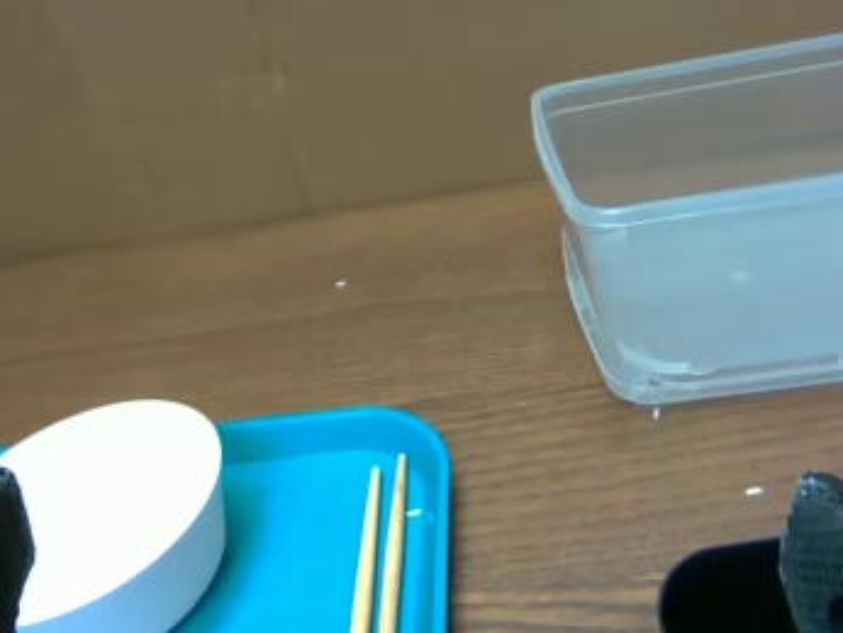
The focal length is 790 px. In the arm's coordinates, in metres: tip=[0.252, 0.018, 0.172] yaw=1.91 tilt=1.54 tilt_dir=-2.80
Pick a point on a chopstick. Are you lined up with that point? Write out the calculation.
Chopstick: at (373, 485)
Going straight down, the gripper lands: below the picture
Offset right in the picture: about -0.051 m
Offset up in the picture: about 0.196 m
Picture right, in the arm's axes = (cos(yaw), sin(yaw)) = (cos(1.91), sin(1.91)) = (-0.333, 0.943)
Picture up, in the arm's axes = (-sin(yaw), cos(yaw)) = (-0.943, -0.333)
Move = offset right * picture right + offset up * picture up = -0.051 * (-0.333, 0.943) + 0.196 * (-0.943, -0.333) = (-0.168, -0.113) m
Goal = tip + move = (0.252, 0.018) + (-0.168, -0.113) = (0.084, -0.095) m
Distance to move = sqrt((-0.168)^2 + (-0.113)^2) = 0.202 m
Lined up (within 0.02 m)? 0.202 >= 0.02, so no
